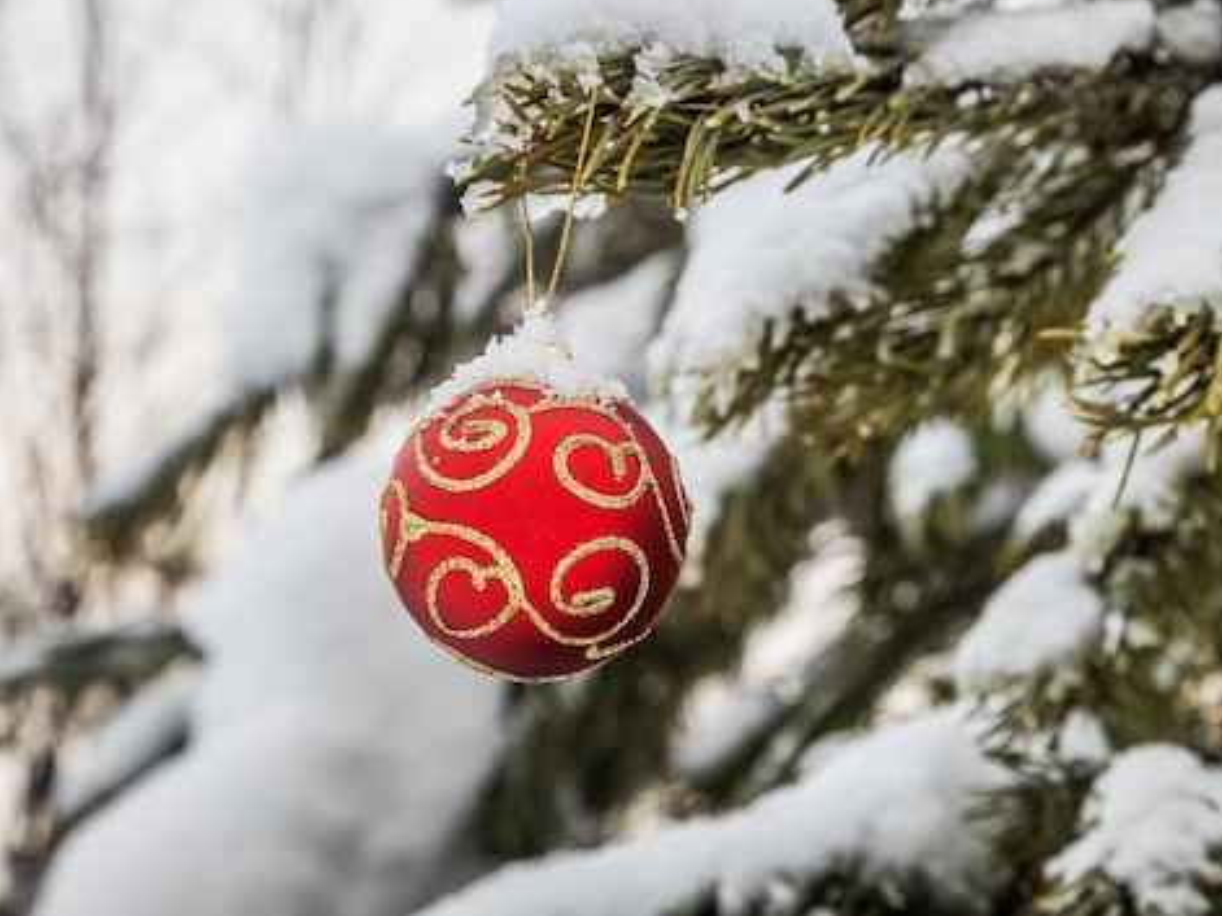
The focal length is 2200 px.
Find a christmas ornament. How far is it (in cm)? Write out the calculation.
Pixel: (533, 515)
Edge pixels: (525, 320), (543, 681)
Size in pixels = √((543 − 525)² + (681 − 320)²) = 361 px
Physical size ≈ 8.0 cm
Distance from the camera = focal length × physical size / size in pixels = 2200 × 8.0 / 361 = 48.8 cm
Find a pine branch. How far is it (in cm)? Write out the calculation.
Pixel: (777, 120)
Edge pixels: (486, 141), (1202, 79)
Size in pixels = √((1202 − 486)² + (141 − 79)²) = 719 px
Physical size ≈ 15.8 cm
Distance from the camera = focal length × physical size / size in pixels = 2200 × 15.8 / 719 = 48.3 cm
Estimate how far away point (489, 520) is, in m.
0.481
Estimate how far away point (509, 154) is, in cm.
45.5
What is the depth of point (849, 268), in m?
0.559
